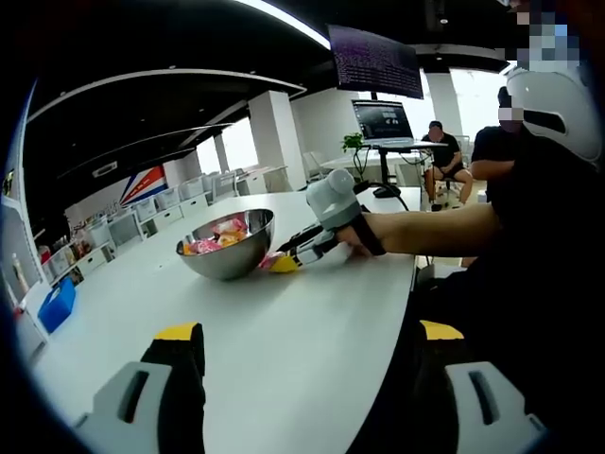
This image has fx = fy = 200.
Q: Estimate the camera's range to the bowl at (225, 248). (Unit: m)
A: About 0.26 meters from the camera.
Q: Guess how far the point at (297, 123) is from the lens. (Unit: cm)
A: It's about 486 centimeters away.
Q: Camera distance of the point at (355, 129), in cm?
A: Approximately 422 centimeters.
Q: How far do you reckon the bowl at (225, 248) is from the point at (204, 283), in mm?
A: My estimate is 147 millimeters.
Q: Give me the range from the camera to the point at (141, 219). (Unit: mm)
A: Looks like 1666 millimeters.
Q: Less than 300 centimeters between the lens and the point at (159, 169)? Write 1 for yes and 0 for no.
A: 0
